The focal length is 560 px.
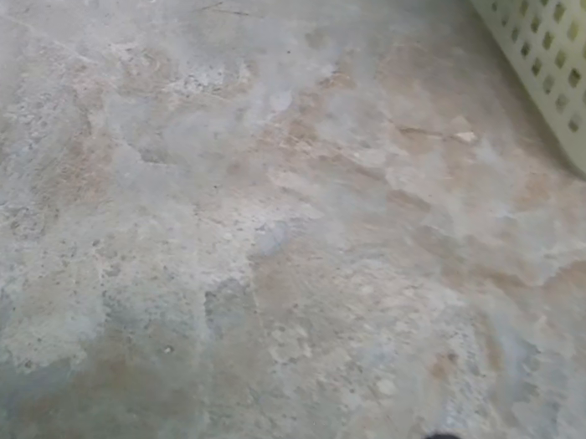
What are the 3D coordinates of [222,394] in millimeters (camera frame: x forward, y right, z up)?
(183, -24, -50)

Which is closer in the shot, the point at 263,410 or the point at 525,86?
the point at 263,410

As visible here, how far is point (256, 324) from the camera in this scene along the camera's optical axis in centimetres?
19.8

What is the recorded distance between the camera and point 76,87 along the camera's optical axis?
0.748 feet

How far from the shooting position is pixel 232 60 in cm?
26.2

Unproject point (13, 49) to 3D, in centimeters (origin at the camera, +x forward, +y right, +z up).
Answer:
(23.0, -12.7, 7.2)

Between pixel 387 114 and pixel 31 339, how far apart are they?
6.97 inches

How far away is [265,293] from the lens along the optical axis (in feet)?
0.672

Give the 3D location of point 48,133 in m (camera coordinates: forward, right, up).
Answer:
(0.212, -0.099, 0.032)

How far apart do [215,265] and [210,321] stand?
0.065 ft

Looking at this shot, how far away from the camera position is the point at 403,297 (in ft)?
0.725

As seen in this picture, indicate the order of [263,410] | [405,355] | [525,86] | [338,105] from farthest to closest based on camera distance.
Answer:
[525,86] → [338,105] → [405,355] → [263,410]

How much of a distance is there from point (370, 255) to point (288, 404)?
2.48 inches

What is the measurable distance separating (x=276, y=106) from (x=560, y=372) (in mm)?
132

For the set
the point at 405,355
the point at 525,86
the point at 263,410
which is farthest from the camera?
the point at 525,86

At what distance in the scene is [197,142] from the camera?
0.757 ft

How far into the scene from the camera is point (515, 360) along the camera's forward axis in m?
0.221

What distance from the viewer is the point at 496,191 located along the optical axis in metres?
0.260

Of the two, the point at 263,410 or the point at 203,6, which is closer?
the point at 263,410

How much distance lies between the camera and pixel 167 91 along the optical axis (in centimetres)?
24.1

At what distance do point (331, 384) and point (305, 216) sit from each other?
58 mm

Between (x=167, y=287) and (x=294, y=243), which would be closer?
(x=167, y=287)

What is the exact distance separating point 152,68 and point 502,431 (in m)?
0.178
